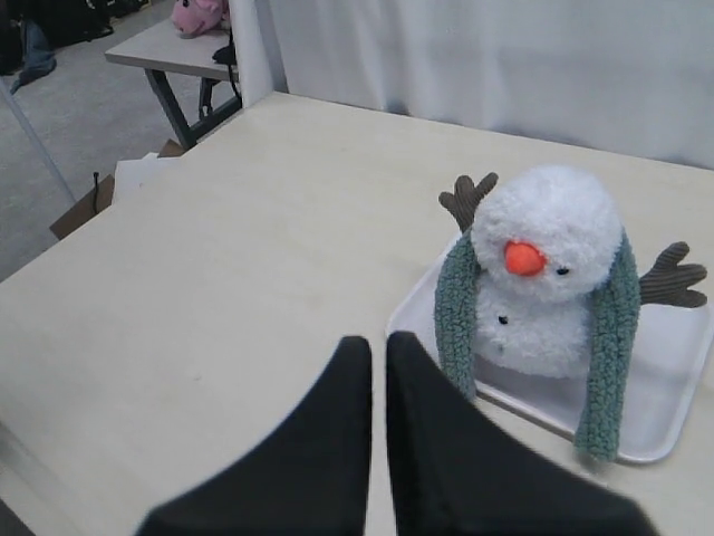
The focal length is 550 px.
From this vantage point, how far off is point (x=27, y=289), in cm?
About 69.9 cm from the camera.

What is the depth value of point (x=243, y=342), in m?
Approximately 0.576 m.

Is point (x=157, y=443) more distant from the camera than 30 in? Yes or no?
no

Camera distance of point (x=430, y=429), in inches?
I'd estimate 3.0 in.

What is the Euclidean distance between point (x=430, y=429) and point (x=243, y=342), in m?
The distance is about 0.522 m.

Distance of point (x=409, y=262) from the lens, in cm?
It's 62.6 cm away.

